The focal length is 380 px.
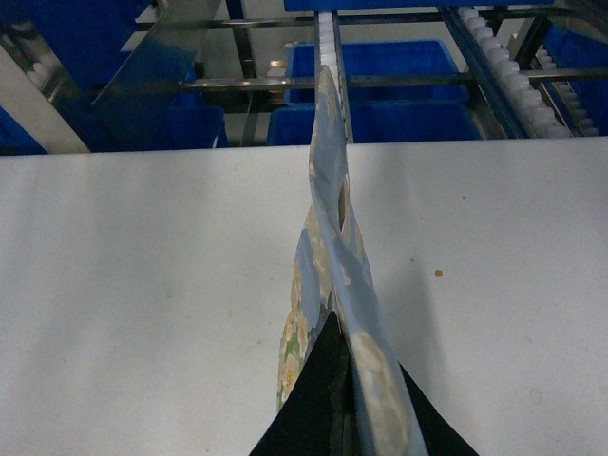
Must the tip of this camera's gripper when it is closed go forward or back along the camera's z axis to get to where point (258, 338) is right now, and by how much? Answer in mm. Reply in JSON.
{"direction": "forward", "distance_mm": 136}

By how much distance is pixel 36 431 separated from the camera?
22.0 centimetres

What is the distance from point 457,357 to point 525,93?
36.6 cm

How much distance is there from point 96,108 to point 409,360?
337 mm

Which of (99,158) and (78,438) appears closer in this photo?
(78,438)

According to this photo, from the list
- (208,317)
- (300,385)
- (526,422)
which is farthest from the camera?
(208,317)

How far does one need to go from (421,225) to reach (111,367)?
8.76 inches

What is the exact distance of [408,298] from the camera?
0.244 m

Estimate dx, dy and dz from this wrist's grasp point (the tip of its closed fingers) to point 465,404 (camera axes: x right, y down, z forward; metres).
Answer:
(0.077, 0.071, 0.112)

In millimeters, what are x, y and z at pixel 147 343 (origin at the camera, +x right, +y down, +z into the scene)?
(-104, 68, 239)

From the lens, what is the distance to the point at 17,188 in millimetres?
301

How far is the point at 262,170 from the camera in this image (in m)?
0.298

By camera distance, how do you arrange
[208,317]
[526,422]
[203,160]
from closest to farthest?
[526,422], [208,317], [203,160]

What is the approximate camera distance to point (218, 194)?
11.40 inches

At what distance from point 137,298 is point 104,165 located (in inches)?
4.89

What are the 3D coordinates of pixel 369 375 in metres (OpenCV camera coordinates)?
(0.011, 0.027, 0.074)

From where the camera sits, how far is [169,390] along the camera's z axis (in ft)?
0.740

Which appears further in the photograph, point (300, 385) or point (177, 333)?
point (177, 333)

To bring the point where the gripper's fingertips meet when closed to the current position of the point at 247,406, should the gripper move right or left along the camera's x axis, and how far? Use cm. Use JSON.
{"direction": "left", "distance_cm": 4.7}

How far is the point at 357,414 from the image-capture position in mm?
78

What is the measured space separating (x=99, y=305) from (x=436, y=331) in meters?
0.220

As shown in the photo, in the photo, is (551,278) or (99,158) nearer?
(551,278)

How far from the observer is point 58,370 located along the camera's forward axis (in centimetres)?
23.5

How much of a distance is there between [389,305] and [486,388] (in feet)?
0.232

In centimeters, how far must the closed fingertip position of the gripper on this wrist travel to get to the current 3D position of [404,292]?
15.4

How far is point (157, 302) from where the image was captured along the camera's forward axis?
0.825ft

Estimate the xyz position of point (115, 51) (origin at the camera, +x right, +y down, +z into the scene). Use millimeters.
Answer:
(-280, -263, 534)
